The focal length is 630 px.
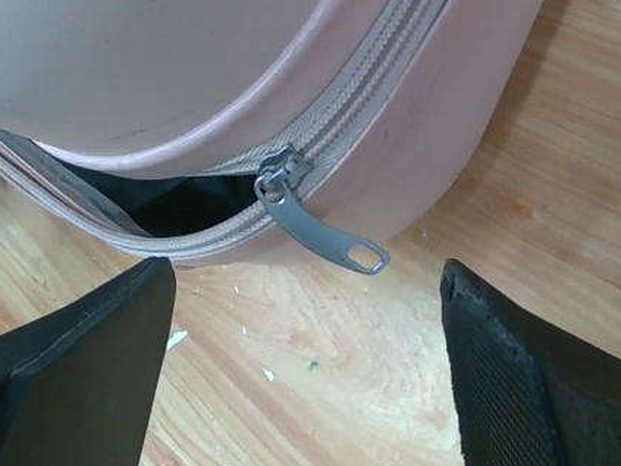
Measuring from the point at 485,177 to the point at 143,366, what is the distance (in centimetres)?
17.5

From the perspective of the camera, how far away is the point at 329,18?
0.144 m

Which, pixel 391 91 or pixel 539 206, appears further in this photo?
pixel 539 206

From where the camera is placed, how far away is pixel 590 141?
0.238 metres

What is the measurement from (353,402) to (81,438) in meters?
0.194

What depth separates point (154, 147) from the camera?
6.48 inches

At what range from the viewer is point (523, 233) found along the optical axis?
248 mm

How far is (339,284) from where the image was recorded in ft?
0.956

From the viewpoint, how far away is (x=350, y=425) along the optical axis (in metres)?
0.280

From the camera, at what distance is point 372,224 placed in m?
0.208

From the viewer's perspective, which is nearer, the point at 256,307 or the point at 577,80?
the point at 577,80

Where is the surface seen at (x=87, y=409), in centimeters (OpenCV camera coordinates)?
(-3.4, 2.7, 10.0)

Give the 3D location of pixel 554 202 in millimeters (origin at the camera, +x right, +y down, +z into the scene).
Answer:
(95, -12, 243)

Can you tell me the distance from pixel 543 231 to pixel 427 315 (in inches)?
2.31

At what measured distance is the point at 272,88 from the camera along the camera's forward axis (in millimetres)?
150

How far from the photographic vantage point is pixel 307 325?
0.299 m

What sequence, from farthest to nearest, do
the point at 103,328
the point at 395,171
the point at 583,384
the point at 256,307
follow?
the point at 256,307, the point at 395,171, the point at 103,328, the point at 583,384

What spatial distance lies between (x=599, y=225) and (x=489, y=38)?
8.9 centimetres

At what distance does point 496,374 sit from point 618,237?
0.513 feet

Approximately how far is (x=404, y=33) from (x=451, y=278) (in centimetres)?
6.5

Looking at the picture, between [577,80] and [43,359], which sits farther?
[577,80]

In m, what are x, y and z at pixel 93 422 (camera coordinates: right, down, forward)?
(-0.034, 0.030, 0.102)

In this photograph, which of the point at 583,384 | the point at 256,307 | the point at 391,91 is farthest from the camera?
the point at 256,307
